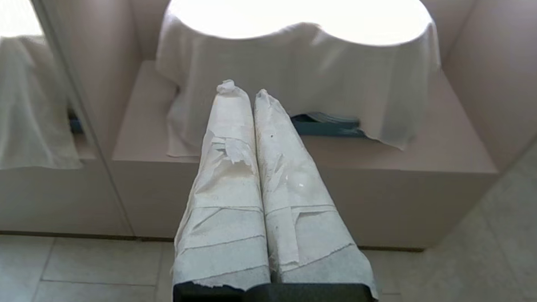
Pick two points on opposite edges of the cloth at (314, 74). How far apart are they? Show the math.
True span ≈ 54.5 cm
Endpoints: (162, 74), (429, 74)
Span in the image = 429 - 162 = 267 px
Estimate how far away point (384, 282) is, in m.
1.01
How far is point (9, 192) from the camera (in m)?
0.91
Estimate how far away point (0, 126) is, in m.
0.78
